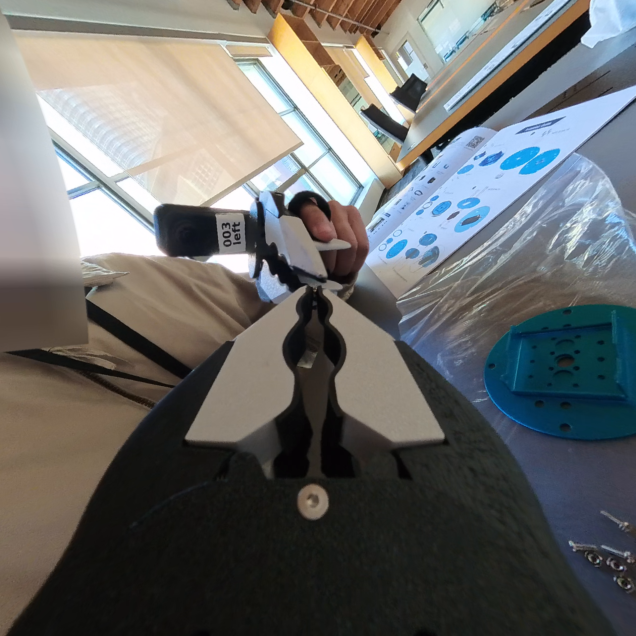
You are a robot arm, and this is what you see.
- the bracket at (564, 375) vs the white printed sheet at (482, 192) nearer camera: The bracket
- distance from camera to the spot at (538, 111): 370 mm
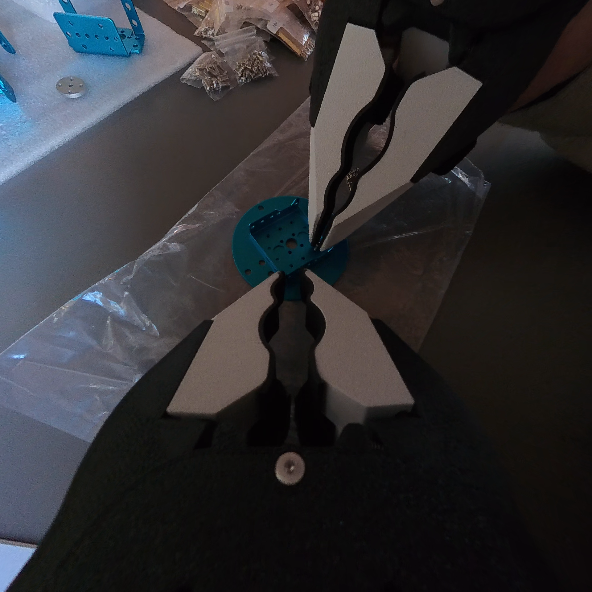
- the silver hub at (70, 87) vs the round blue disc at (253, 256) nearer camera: The round blue disc
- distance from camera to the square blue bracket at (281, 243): 171 mm
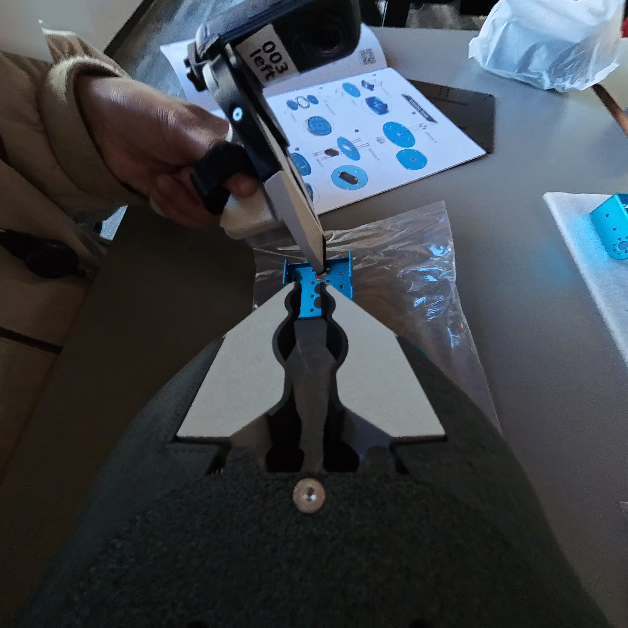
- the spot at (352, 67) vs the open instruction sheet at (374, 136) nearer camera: The open instruction sheet at (374, 136)
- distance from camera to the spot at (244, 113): 148 mm
